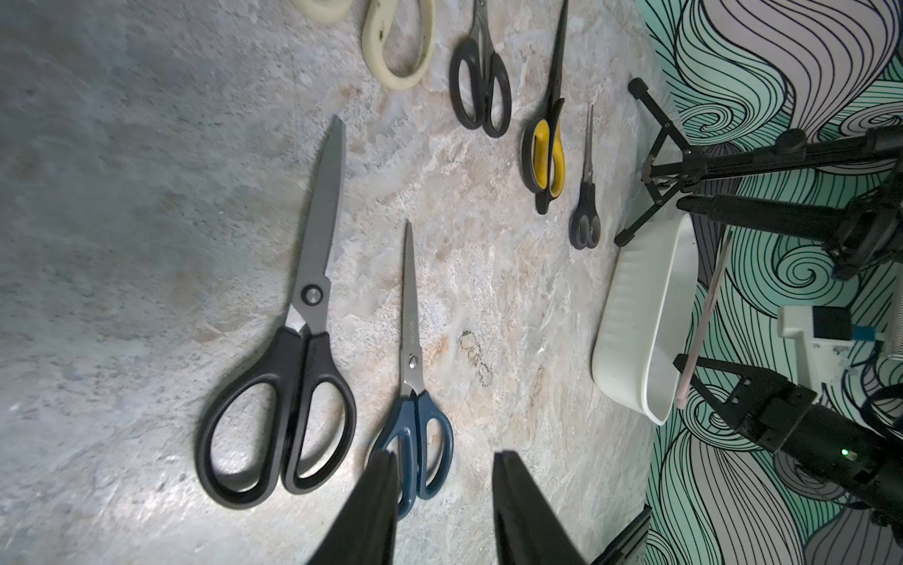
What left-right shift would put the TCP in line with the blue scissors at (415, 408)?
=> Left 1.9 centimetres.
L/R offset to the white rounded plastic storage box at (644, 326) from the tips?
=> Right 22.9 centimetres.
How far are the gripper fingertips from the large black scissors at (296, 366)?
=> 8.8 centimetres.
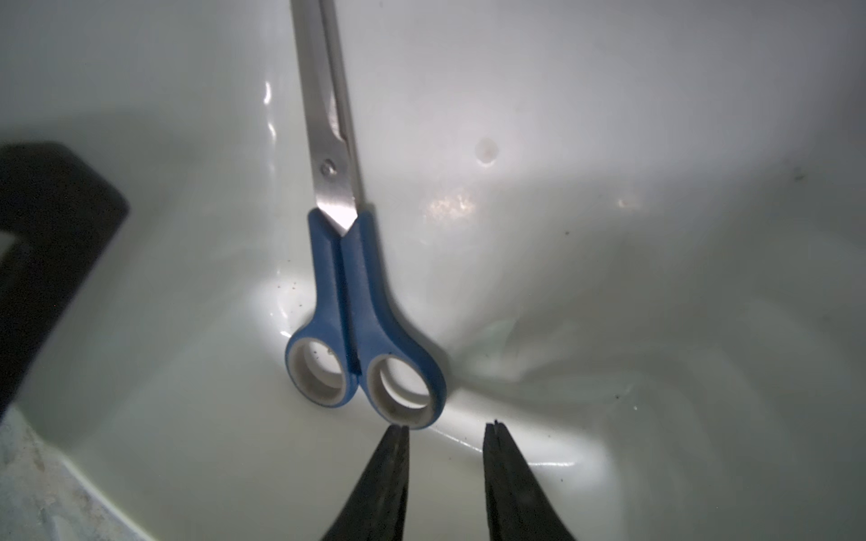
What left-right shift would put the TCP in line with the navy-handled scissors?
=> Left 3.8 centimetres.
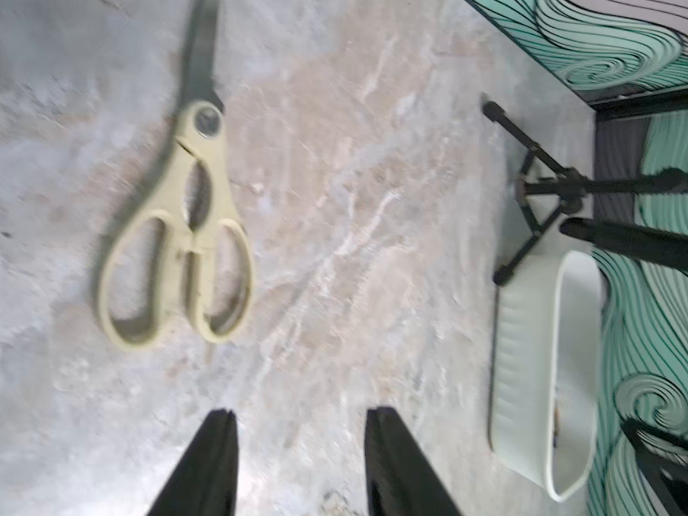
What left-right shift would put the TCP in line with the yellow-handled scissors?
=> Left 5.4 centimetres.
